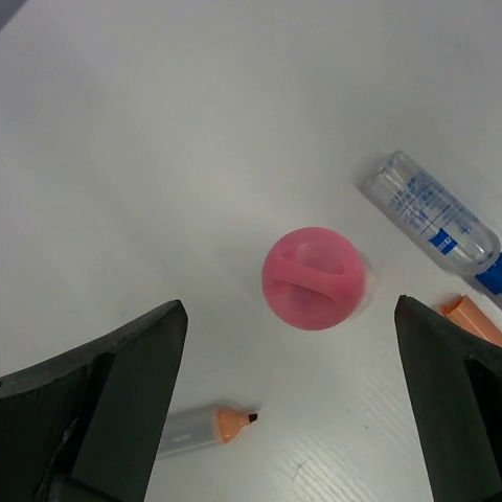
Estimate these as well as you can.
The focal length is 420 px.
Relative to the end effector, the orange cap near column 461, row 311 falls on the right.
For the fingertips to be even with the orange cap near column 461, row 311, the arm must advance 5.2 centimetres.
